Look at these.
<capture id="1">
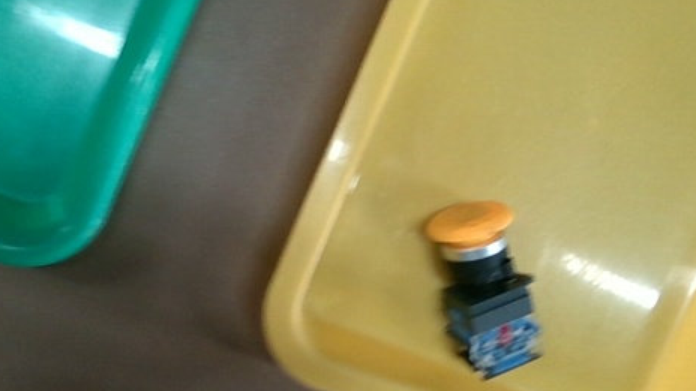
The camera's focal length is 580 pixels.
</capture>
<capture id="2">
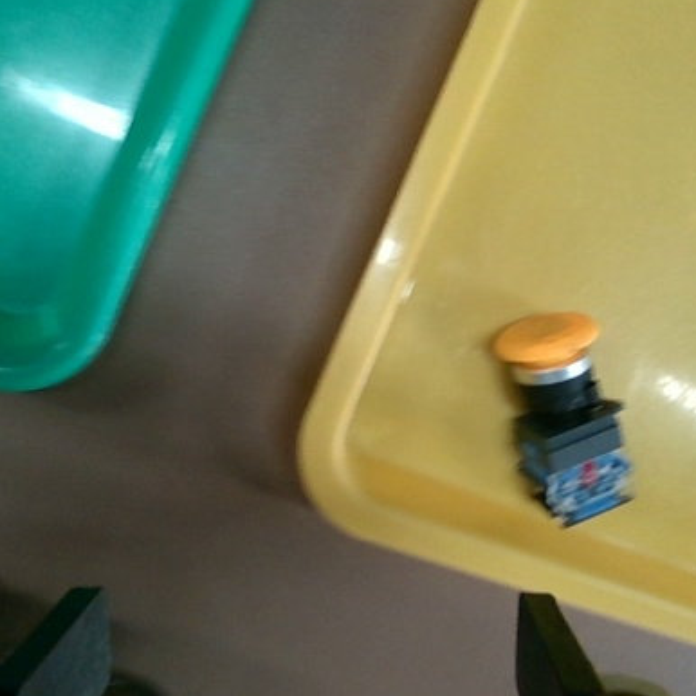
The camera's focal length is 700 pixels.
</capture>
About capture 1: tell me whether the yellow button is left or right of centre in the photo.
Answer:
right
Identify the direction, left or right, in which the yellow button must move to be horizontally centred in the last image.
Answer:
left
